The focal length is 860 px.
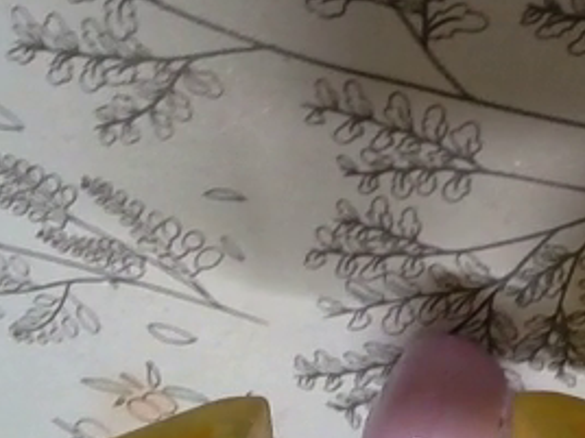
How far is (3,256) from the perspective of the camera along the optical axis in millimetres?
120

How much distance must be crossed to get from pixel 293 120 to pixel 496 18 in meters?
0.03

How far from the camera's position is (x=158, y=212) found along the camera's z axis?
0.10 metres

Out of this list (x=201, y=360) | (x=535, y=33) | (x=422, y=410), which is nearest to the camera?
(x=535, y=33)

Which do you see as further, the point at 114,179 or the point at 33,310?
the point at 33,310

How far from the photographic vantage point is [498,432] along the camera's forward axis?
0.10 meters

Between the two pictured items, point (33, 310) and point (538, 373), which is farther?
point (33, 310)

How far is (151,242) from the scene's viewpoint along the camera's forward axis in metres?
0.11

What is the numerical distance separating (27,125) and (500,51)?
0.06m

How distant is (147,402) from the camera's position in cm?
13.1

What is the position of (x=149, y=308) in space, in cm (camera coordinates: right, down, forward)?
(-1.9, 1.1, 11.7)

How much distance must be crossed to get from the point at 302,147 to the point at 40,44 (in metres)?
0.03

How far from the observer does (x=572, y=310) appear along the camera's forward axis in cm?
9.4

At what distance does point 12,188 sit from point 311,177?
1.60 inches

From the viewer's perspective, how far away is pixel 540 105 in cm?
8.0

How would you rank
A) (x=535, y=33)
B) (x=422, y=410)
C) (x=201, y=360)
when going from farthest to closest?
(x=201, y=360)
(x=422, y=410)
(x=535, y=33)

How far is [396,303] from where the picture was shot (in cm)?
10.2

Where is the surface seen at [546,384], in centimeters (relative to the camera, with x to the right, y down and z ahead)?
(3.1, 2.0, 10.3)

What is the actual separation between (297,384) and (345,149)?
0.04 meters

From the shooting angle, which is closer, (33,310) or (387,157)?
(387,157)

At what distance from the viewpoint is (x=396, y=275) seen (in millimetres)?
100

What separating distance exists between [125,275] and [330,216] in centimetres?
3.2

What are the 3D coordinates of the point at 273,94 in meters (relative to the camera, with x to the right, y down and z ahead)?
(-0.002, -0.013, 0.089)
